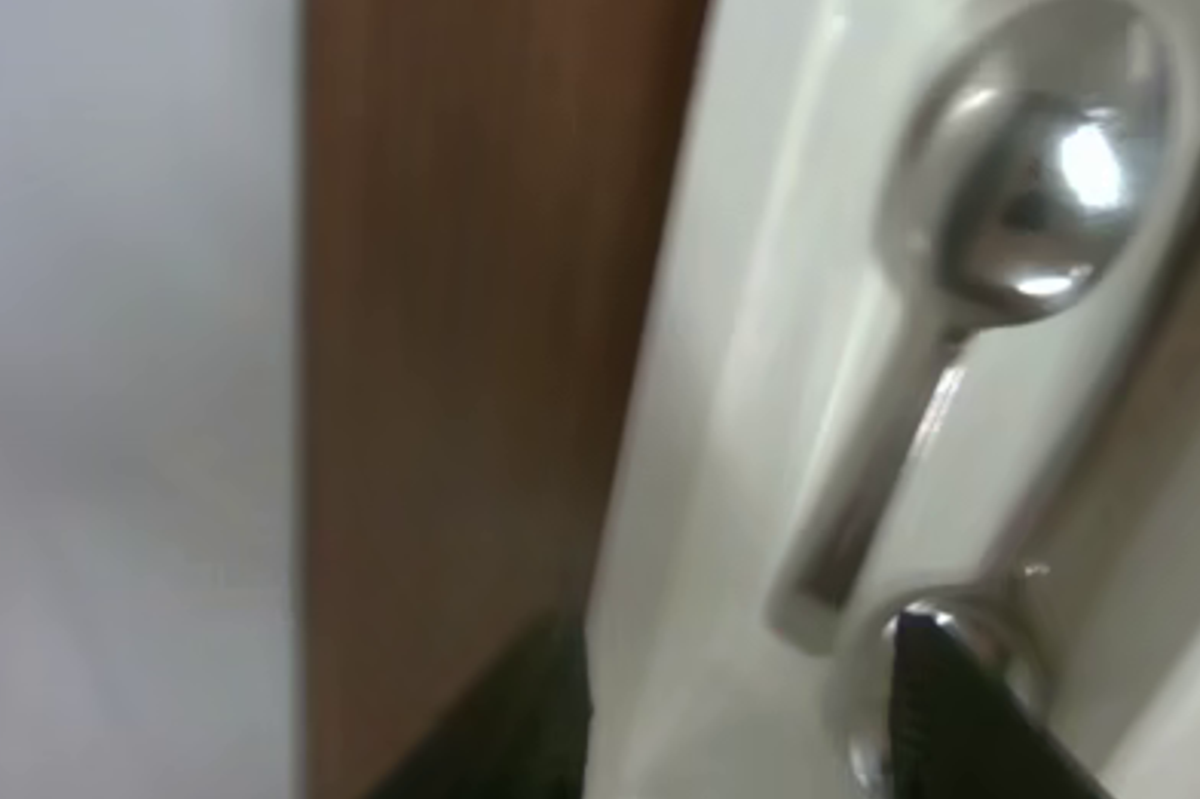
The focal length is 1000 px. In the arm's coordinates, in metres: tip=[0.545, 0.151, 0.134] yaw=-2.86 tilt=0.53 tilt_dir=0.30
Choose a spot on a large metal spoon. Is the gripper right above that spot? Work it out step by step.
Large metal spoon: pixel (1023, 188)
Where the gripper would land: (1058, 235)
Error right in the picture ≈ -0.008 m
Error up in the picture ≈ 0.009 m
Picture right, in the arm's axes = (cos(yaw), sin(yaw)) = (cos(-2.86), sin(-2.86)) = (-0.961, -0.278)
Picture up, in the arm's axes = (-sin(yaw), cos(yaw)) = (0.278, -0.961)
Move = error right × picture right + error up × picture up = -0.008 × (-0.961, -0.278) + 0.009 × (0.278, -0.961) = (0.010, -0.006) m
Goal = tip + move = (0.545, 0.151) + (0.010, -0.006) = (0.555, 0.145) m
Length of the move = √(0.010² + (-0.006)²) = 0.012 m
Lined up (within 0.02 m)? 0.012 < 0.02, so yes
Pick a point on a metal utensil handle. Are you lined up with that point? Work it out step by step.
Metal utensil handle: pixel (907, 420)
Where the gripper would land: (1058, 235)
Error right in the picture ≈ -0.028 m
Error up in the picture ≈ -0.053 m
Picture right, in the arm's axes = (cos(yaw), sin(yaw)) = (cos(-2.86), sin(-2.86)) = (-0.961, -0.278)
Picture up, in the arm's axes = (-sin(yaw), cos(yaw)) = (0.278, -0.961)
Move = error right × picture right + error up × picture up = -0.028 × (-0.961, -0.278) + (-0.053) × (0.278, -0.961) = (0.012, 0.059) m
Goal = tip + move = (0.545, 0.151) + (0.012, 0.059) = (0.557, 0.210) m
Length of the move = √(0.012² + 0.059²) = 0.060 m
Lined up (within 0.02 m)? 0.060 ≥ 0.02, so no
